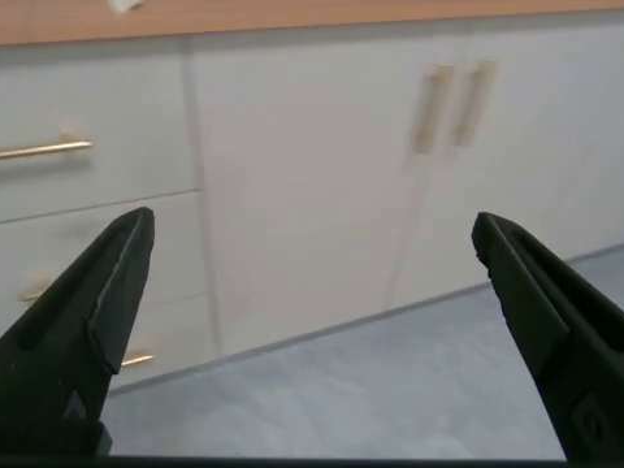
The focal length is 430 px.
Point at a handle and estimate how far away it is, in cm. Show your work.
Location: (485, 70)
Endpoints: (458, 145), (488, 59)
Span in the image = √((488 − 458)² + (145 − 59)²) = 91 px
Real span ≈ 13.8 cm
Distance from the camera = focal length × real span / span in the image = 430 × 13.8 / 91 = 65.2 cm
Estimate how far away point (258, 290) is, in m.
0.786
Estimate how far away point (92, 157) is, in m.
0.497
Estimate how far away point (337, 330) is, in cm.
107.9
